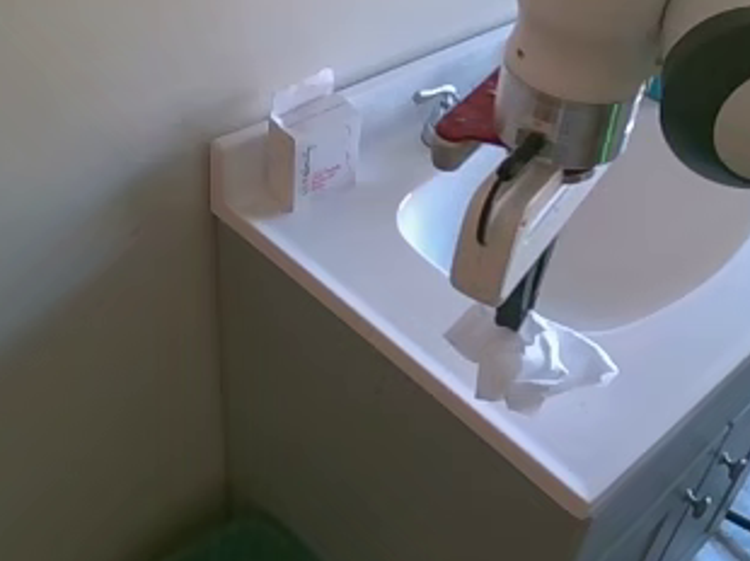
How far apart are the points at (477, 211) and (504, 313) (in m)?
0.18
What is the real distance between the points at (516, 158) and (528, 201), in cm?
2.6
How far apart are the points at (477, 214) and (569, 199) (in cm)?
12.9
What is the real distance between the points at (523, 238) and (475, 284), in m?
0.04
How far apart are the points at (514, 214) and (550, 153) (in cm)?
4.8
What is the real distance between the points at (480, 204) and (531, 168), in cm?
5.7
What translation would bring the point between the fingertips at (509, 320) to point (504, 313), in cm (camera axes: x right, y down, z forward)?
-0.5, -0.6, -1.7
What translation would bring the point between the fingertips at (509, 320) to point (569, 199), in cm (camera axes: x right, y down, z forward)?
3.7, -8.6, -7.5
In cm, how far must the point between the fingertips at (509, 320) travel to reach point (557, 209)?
12.6
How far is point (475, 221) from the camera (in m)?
0.55
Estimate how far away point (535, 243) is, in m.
0.62
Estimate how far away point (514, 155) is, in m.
0.56
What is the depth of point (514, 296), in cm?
69.2
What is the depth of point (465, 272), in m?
0.58
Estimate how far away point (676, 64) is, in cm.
47.8
